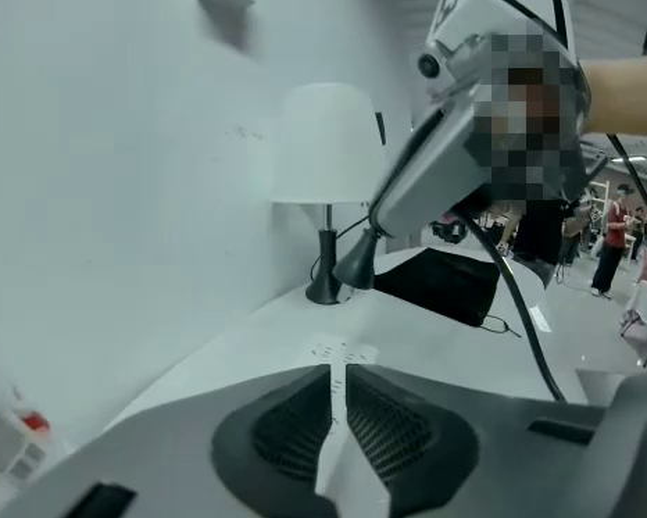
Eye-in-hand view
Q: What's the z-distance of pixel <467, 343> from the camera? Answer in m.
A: 0.263
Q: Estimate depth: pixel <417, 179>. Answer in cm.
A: 9.3
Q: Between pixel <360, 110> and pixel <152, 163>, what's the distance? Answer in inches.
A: 10.9
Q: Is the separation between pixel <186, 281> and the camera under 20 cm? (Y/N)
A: N.
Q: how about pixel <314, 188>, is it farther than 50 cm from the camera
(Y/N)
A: N.
